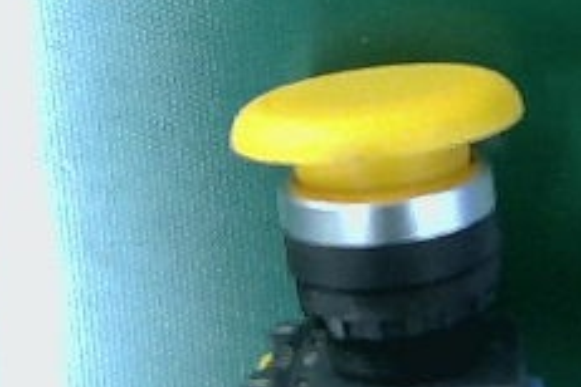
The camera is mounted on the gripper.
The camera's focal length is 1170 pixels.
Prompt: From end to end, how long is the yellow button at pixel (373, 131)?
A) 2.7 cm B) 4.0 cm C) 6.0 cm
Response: B)

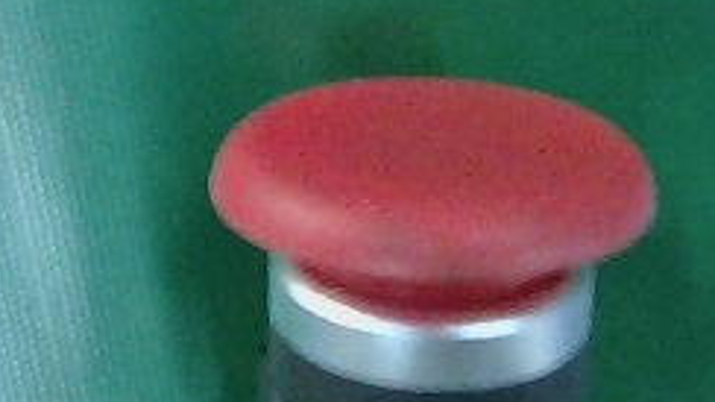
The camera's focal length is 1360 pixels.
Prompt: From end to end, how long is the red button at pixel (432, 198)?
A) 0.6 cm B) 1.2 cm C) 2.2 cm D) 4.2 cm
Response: D)

